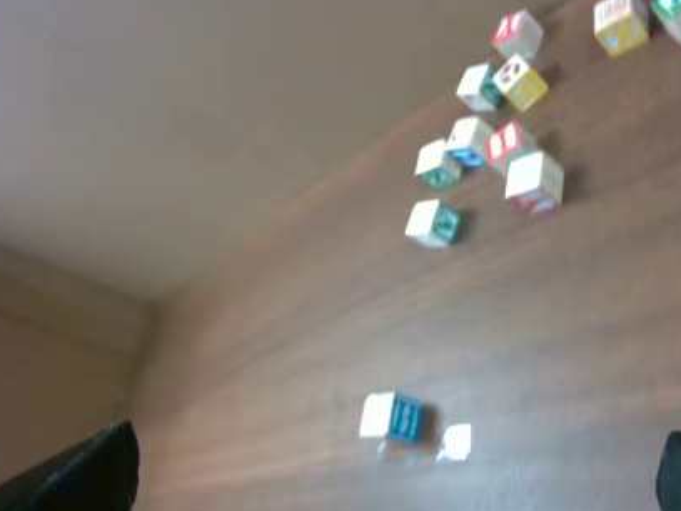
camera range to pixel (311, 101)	64.1 cm.
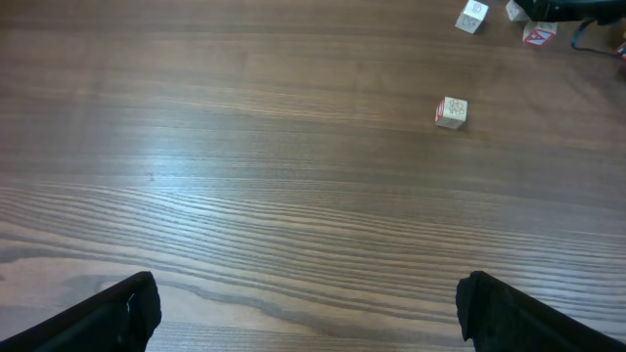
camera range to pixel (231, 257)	38.7 cm.
